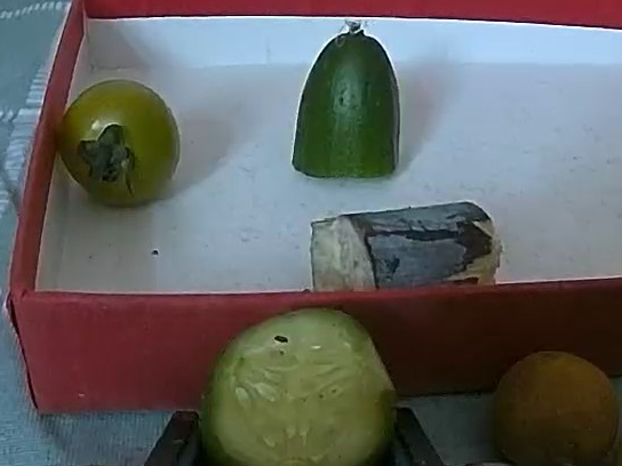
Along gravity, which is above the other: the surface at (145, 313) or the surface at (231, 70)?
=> the surface at (145, 313)
